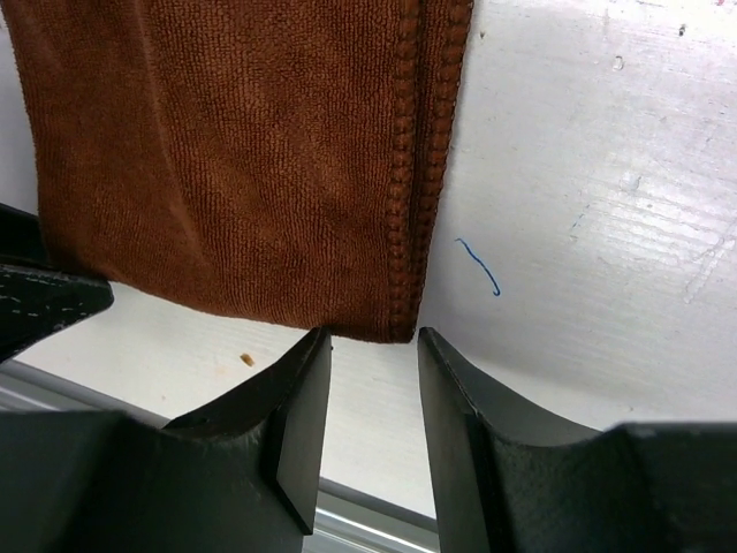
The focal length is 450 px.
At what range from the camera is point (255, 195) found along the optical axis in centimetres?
13.8

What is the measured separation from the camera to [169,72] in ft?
0.404

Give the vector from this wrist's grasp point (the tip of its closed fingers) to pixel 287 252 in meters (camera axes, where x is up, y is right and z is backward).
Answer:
(0.028, -0.028, 0.004)

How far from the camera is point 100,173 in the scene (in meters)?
0.153

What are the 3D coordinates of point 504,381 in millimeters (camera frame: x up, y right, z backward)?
(-36, 47, -168)

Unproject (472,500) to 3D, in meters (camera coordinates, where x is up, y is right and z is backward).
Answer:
(-0.031, 0.014, -0.064)

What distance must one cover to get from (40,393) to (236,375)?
146mm

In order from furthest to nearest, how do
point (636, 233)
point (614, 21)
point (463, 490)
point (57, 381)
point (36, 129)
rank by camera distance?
point (57, 381)
point (36, 129)
point (636, 233)
point (614, 21)
point (463, 490)

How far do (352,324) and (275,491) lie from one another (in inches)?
3.43

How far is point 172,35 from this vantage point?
0.118 metres

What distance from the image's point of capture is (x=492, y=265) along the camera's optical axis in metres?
0.148

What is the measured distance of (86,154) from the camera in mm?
152

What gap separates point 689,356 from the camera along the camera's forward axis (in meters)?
0.143

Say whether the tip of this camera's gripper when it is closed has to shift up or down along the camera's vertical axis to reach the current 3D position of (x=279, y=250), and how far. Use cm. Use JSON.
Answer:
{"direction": "up", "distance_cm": 2.9}

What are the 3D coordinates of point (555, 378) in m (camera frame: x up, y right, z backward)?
(-0.034, 0.063, -0.161)

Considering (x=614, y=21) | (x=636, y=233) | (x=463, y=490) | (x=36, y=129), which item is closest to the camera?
(x=463, y=490)

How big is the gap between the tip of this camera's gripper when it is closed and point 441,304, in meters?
0.028

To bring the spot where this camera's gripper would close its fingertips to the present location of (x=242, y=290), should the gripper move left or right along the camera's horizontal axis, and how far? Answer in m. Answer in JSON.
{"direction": "left", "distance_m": 0.045}

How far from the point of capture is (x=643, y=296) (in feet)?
0.453

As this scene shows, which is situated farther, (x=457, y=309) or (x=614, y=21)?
(x=457, y=309)

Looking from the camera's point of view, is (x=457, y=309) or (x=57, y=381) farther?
(x=57, y=381)

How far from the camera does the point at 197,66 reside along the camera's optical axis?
121 mm

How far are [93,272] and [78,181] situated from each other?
0.036 meters

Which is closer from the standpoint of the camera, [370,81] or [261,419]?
[261,419]

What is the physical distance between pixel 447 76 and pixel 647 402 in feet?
0.415

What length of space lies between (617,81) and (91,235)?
0.176 m

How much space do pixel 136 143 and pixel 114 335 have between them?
119 millimetres
